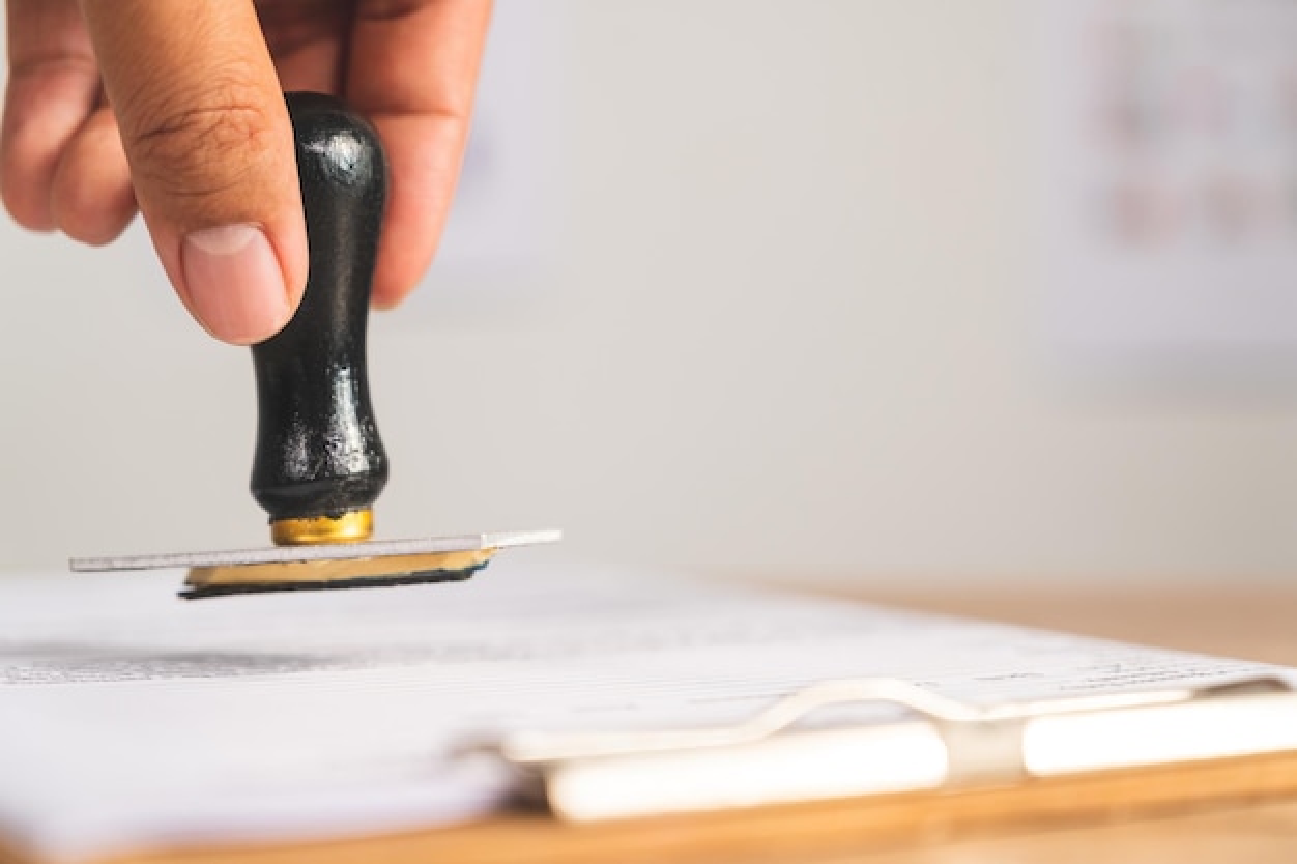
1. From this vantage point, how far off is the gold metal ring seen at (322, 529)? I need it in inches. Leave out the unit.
16.6
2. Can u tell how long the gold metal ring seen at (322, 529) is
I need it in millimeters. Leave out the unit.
15
